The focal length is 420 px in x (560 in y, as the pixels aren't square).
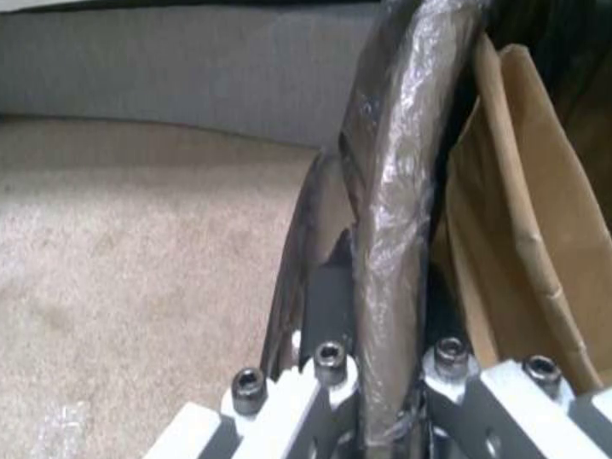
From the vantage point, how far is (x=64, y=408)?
0.398m

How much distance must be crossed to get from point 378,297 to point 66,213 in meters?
0.563

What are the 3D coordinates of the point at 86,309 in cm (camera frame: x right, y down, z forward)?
(-23.8, 6.5, 46.4)

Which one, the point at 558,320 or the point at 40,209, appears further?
the point at 40,209

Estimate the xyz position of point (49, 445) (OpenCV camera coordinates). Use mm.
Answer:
(-228, 145, 379)

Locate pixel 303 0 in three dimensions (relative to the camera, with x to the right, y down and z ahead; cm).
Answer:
(-0.2, -22.2, 54.2)

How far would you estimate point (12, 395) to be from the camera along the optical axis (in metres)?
0.411

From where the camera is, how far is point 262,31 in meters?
0.564

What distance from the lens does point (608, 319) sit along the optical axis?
0.440 ft

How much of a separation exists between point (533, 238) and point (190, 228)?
46.1 centimetres

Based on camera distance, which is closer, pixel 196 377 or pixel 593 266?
pixel 593 266

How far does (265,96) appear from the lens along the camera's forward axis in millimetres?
615

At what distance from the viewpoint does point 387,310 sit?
0.100m

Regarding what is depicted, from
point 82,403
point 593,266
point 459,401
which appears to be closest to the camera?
point 459,401

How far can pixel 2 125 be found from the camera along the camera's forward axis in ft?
2.278

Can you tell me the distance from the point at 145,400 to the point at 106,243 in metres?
0.187

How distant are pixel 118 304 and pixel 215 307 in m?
0.108

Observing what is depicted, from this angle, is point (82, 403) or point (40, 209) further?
point (40, 209)

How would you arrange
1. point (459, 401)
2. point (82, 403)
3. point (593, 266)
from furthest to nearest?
1. point (82, 403)
2. point (593, 266)
3. point (459, 401)

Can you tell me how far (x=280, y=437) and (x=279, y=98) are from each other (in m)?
0.558

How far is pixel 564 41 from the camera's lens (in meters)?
0.155

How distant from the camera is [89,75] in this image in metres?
0.646

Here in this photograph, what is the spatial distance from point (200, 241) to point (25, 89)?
1.258 feet
